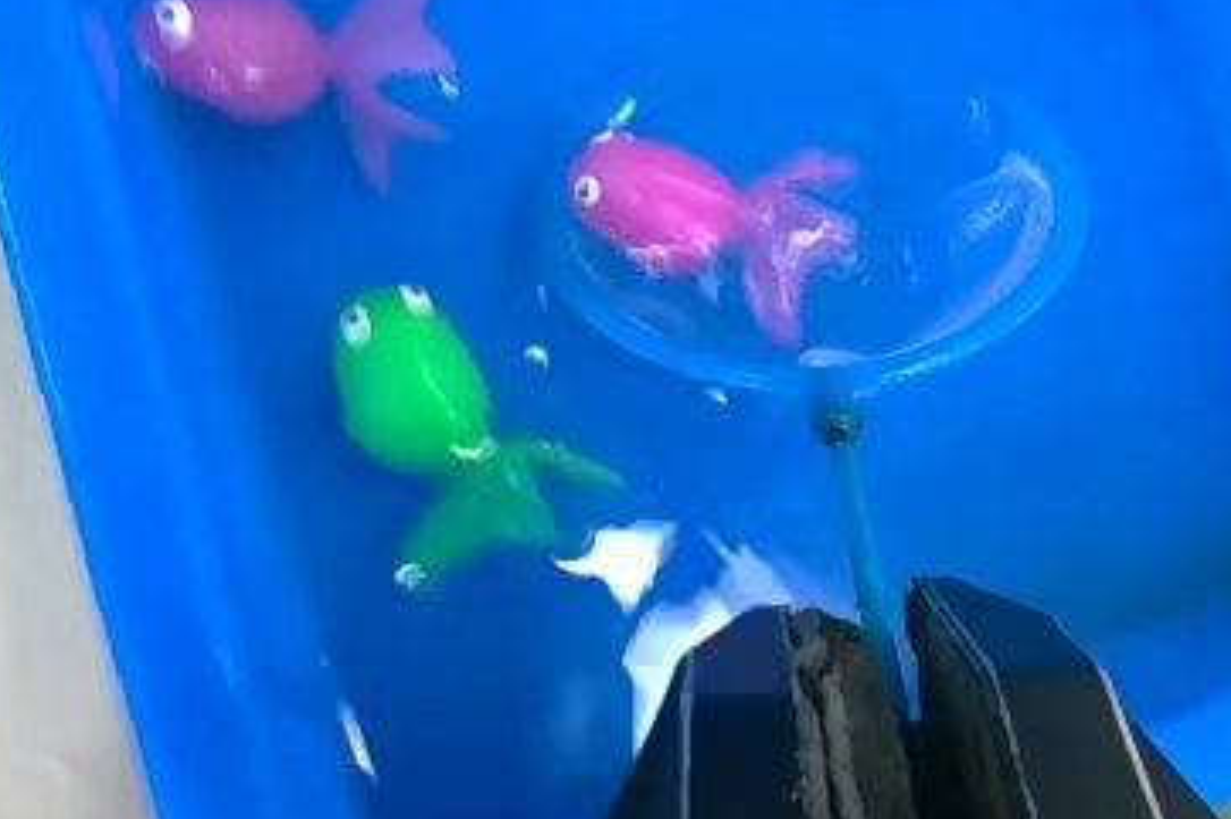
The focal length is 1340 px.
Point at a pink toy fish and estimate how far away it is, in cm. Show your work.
Position in the image: (688, 202)
Opposite edges: (600, 135), (835, 264)
Span in the image = sqrt((835 - 600)^2 + (264 - 135)^2) = 268 px
Real span: about 3.7 cm
Depth = focal length * real span / span in the image = 1340 * 3.7 / 268 = 18.5 cm
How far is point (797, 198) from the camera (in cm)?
18.8
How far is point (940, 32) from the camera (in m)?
0.204
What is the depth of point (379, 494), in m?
0.162
